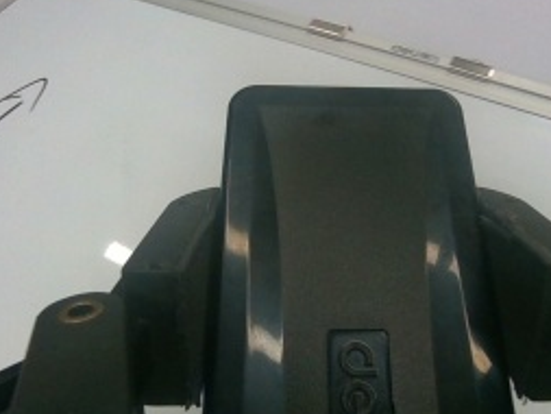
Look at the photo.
What depth would a depth sensor at the camera report for the point at (247,177)?
[A] 86 millimeters
[B] 151 millimeters
[A] 86 millimeters
Is the black eraser seen at (349,284) in excess of 30 millimeters from the lens?
[A] Yes
[B] No
[A] Yes
In this photo, does the point at (105,31) lie less than 100 millimeters from the point the shot was taken from?
[A] No
[B] Yes
[A] No
Between the point at (11,112) and the point at (20,11), which is nearer the lens?
[A] the point at (11,112)
[B] the point at (20,11)
[A] the point at (11,112)
Estimate the distance from the camera to the point at (157,275).
[A] 39 millimeters
[B] 67 millimeters
[B] 67 millimeters
What's the distance to the point at (351,49) from the camera position?
[A] 430 millimeters
[B] 237 millimeters
[C] 778 millimeters
[D] 1409 millimeters
[B] 237 millimeters
depth of the point at (46,123)
[A] 223 millimeters
[B] 159 millimeters
[A] 223 millimeters
